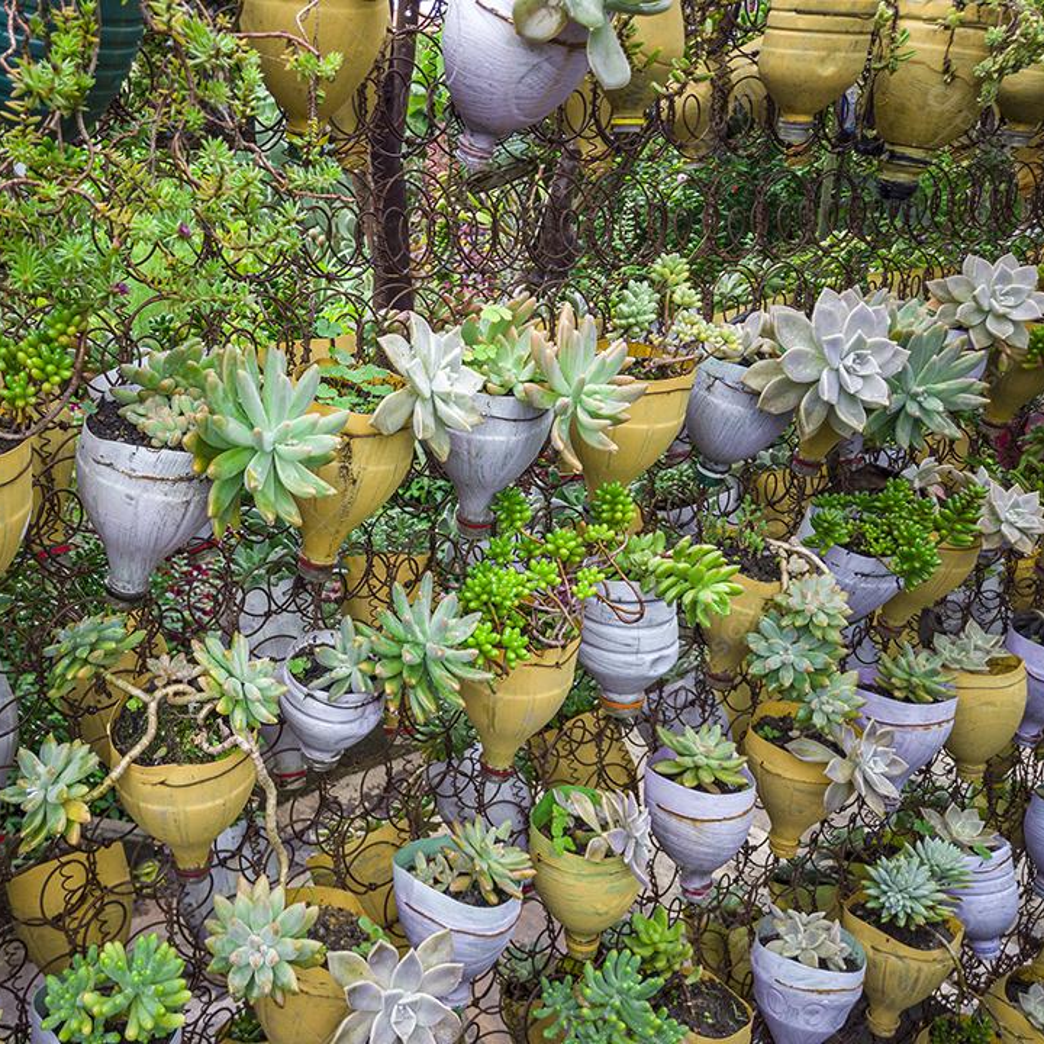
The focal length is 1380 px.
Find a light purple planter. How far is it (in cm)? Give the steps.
Pixel: (451, 917)
Endpoints: (395, 860), (496, 963)
Span in the image = sqrt((496 - 395)^2 + (963 - 860)^2) = 144 px
True span ≈ 12.1 cm
Distance from the camera = focal length * true span / span in the image = 1380 * 12.1 / 144 = 116.0 cm
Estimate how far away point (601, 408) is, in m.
1.034
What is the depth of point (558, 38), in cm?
99.6
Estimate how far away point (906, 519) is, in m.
1.367
